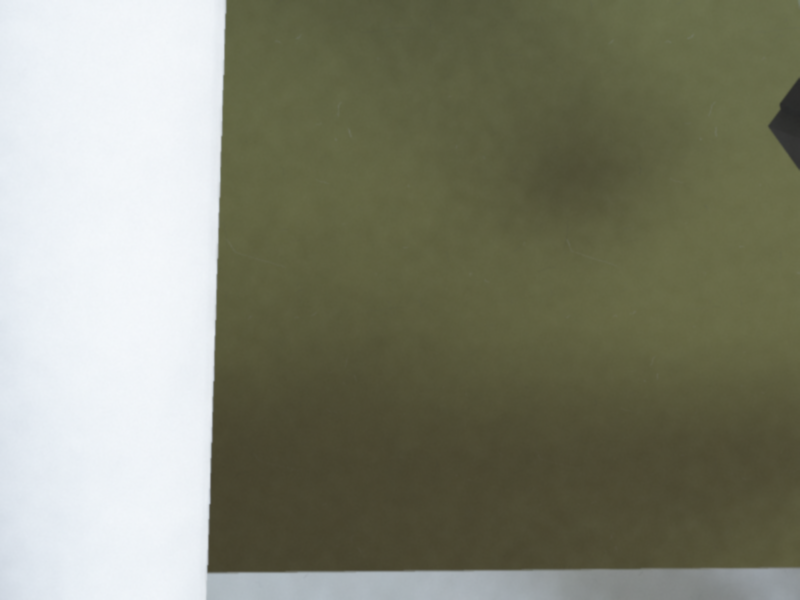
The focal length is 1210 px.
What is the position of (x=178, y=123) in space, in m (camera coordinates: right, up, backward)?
(-0.043, 0.034, -0.235)

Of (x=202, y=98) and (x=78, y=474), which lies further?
(x=78, y=474)

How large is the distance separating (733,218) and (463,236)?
0.189 meters

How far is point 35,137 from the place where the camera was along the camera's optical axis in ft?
0.710

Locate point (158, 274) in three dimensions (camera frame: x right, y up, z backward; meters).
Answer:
(-0.051, 0.005, -0.253)

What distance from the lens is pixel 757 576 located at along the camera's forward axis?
65.7 centimetres

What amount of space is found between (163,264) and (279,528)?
0.870 m

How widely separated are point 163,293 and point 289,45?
1.653 feet

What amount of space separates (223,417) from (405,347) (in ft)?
0.554

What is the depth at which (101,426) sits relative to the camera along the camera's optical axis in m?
0.270

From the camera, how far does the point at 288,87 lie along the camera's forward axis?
0.759 metres

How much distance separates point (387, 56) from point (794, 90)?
0.975ft

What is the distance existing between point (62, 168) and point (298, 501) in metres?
0.869

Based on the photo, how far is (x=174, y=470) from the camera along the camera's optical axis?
0.300 metres

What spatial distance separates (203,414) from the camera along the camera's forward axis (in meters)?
0.305

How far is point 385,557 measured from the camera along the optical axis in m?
1.130

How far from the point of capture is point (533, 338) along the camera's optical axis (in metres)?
0.924

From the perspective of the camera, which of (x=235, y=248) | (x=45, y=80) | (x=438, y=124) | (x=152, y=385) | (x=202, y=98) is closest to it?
(x=45, y=80)

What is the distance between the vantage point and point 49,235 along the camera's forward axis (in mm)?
231

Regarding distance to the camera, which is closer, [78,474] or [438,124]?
[78,474]

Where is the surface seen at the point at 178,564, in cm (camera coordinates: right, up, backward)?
(-6.0, -7.2, -32.8)

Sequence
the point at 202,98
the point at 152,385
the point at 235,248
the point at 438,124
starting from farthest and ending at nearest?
the point at 235,248 → the point at 438,124 → the point at 152,385 → the point at 202,98
